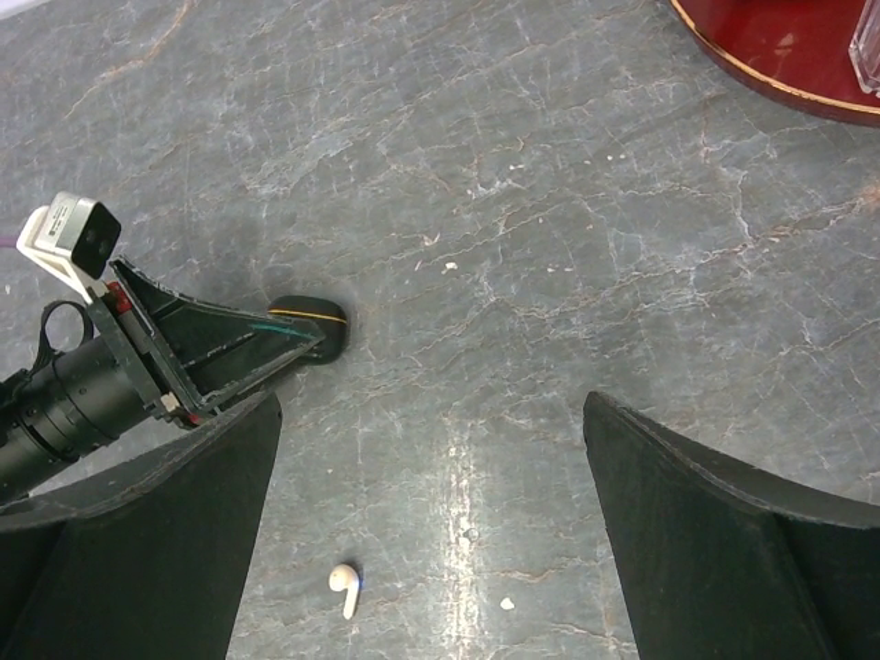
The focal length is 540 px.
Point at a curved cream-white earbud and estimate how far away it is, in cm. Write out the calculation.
Position in the image: (344, 578)
Endpoints: (337, 566), (355, 605)
Size in pixels = sqrt((355 - 337)^2 + (605 - 566)^2) = 43 px
Actual size: about 2.7 cm
Depth = focal length * actual size / size in pixels = 540 * 2.7 / 43 = 33.9 cm
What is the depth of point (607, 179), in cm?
32.3
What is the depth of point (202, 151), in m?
0.45
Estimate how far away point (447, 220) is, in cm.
35.6
